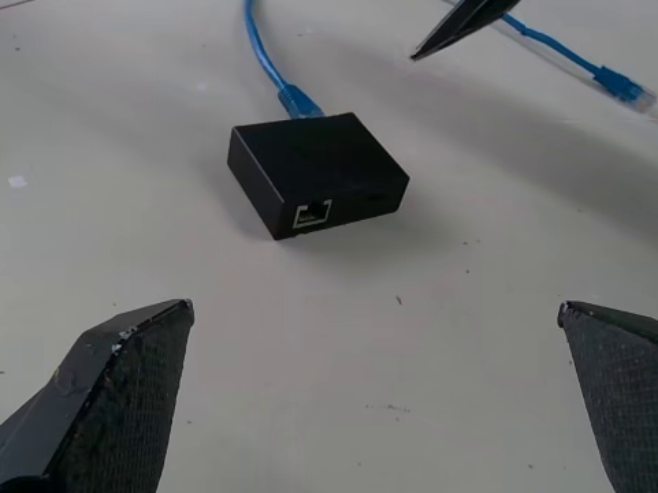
what is distance of the box at pixel x=316, y=171 to the camera
20.4 cm
What's the extra depth of the point at x=21, y=8 beyond the point at x=353, y=168?
5.6 cm
Which is at less depth: the point at x=211, y=130 or the point at x=300, y=30?
The point at x=211, y=130
Compute the norm of the vector from the point at x=434, y=126 to the box at pixel x=316, y=171.
9.6 cm
Where along the depth axis is the point at x=434, y=126, counting from the camera?
27.4 cm
the depth at the point at x=182, y=90?
24.8 cm
What's the depth to the point at x=137, y=485?
7.4 cm
How far is the point at x=137, y=485 located from the point at x=353, y=168?
15.6 cm
